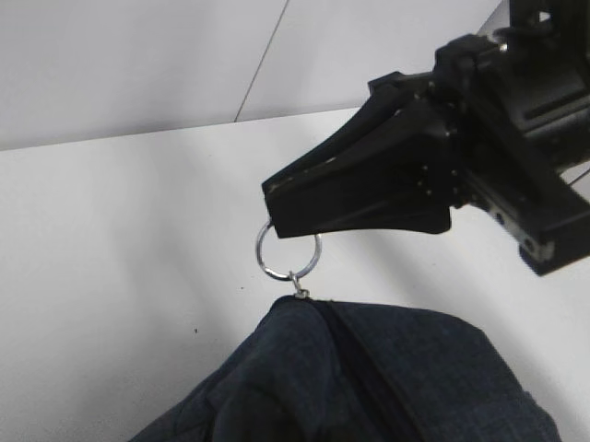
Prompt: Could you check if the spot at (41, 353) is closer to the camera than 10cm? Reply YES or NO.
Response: NO

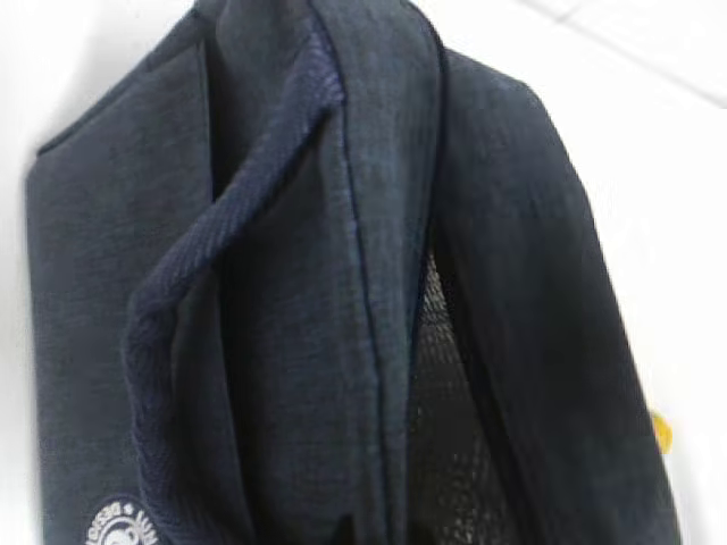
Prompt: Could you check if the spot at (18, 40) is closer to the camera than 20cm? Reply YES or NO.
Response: NO

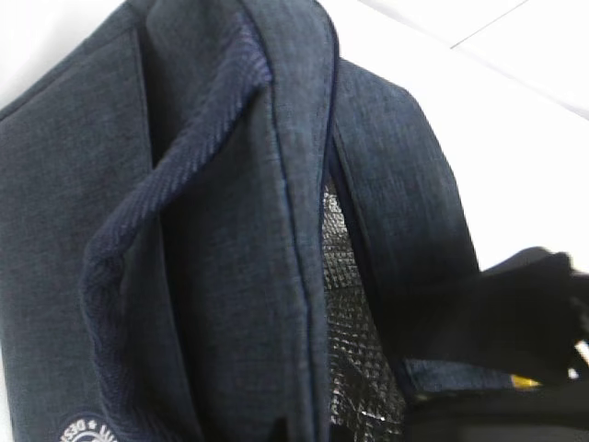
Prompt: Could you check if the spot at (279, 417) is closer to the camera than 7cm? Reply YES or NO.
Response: NO

